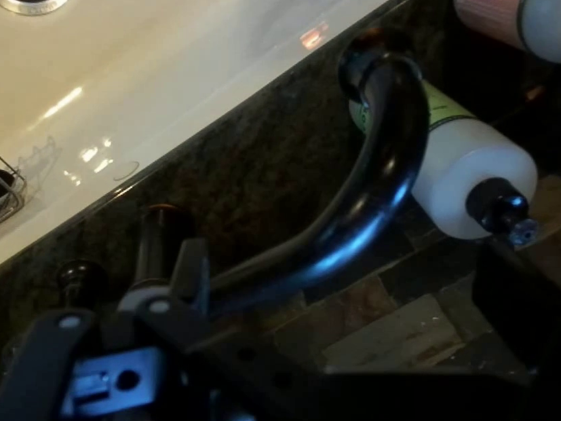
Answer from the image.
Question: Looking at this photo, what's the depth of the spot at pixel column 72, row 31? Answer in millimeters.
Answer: 578

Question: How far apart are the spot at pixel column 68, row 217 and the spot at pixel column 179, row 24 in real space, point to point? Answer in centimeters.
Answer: 27.2

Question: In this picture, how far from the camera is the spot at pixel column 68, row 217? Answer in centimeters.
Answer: 46.8

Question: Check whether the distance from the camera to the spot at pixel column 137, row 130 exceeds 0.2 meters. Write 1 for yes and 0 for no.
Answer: 1

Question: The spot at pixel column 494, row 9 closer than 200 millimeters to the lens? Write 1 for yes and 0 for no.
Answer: 0

